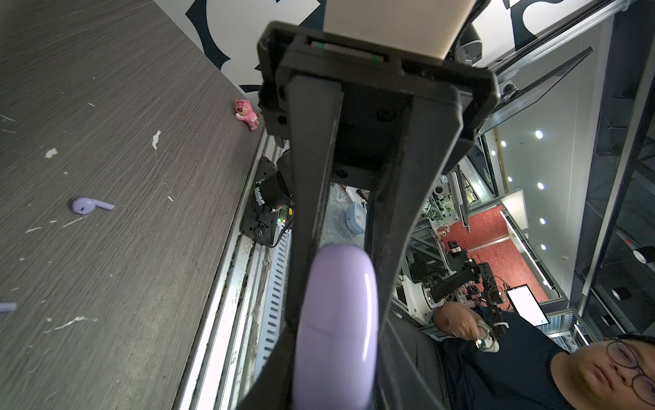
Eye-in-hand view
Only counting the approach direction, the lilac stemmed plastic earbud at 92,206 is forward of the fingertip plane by 15.1 cm.
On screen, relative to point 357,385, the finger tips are higher.
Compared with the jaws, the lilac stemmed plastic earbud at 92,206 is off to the left.
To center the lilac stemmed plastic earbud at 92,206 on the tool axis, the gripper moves 25.3 cm left and 2.9 cm down.
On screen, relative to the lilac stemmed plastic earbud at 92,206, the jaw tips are lower.
